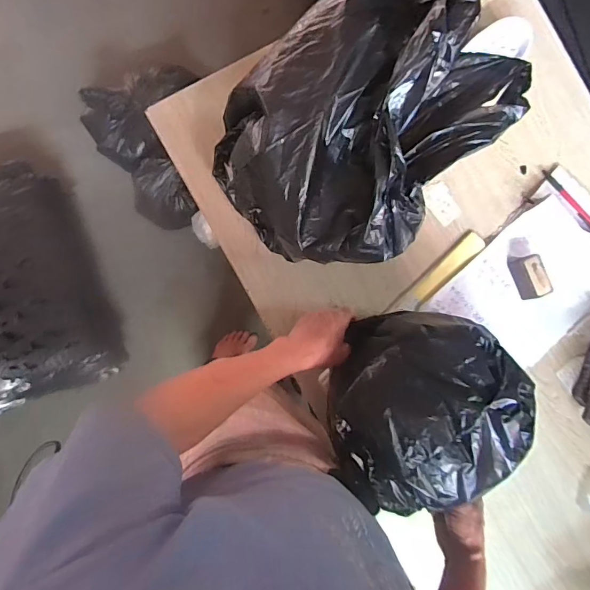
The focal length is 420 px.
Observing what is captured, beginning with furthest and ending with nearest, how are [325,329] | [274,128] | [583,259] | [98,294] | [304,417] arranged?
[98,294] > [304,417] > [583,259] > [325,329] > [274,128]

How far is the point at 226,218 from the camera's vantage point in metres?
0.674

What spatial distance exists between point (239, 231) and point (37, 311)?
33.11 inches

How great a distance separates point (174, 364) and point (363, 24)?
3.700ft

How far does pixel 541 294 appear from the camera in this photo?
662mm

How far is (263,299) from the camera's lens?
2.229ft

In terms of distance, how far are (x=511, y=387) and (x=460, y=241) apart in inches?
10.71

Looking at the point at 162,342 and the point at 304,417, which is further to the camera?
the point at 162,342

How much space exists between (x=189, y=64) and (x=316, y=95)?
1031 mm

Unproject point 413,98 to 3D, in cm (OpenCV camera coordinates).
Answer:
(12.4, -20.6, 44.2)

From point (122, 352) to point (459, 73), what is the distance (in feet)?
3.947

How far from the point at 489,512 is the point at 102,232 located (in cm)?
129.0

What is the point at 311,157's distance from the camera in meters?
0.484

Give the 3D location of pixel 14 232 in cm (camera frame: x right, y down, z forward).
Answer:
(-79.2, -17.6, 119.2)

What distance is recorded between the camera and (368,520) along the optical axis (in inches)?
16.75

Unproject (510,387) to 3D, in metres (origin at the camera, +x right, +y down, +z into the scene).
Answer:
(0.255, 0.110, 0.500)

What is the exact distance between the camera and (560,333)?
0.699m

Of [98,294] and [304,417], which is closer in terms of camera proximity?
[304,417]

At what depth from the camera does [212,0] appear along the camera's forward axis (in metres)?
1.417

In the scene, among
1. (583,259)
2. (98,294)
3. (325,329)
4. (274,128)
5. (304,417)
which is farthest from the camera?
(98,294)

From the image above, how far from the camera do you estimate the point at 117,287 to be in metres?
1.365

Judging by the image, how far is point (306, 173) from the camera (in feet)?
1.606

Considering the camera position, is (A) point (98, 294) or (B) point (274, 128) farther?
(A) point (98, 294)
